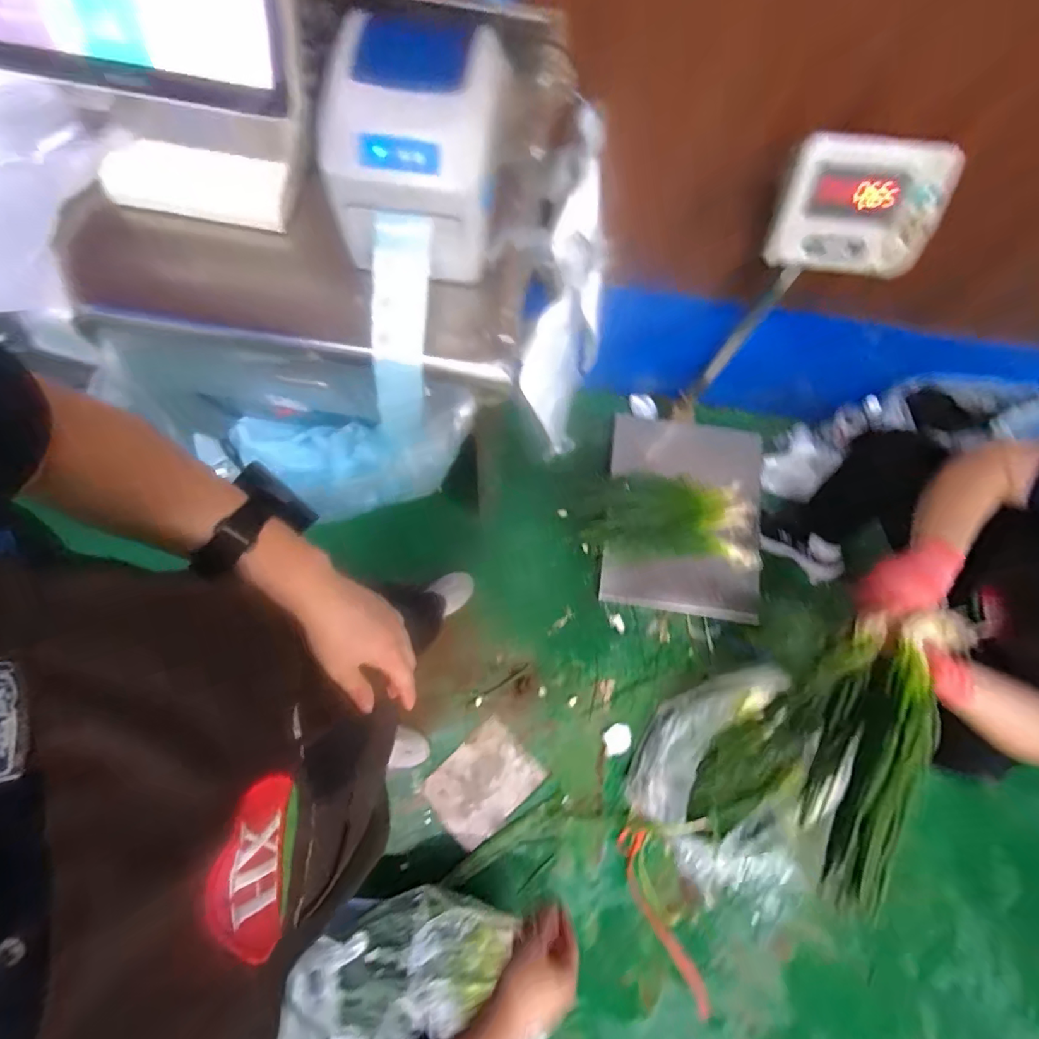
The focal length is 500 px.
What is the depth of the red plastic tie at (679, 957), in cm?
112.2
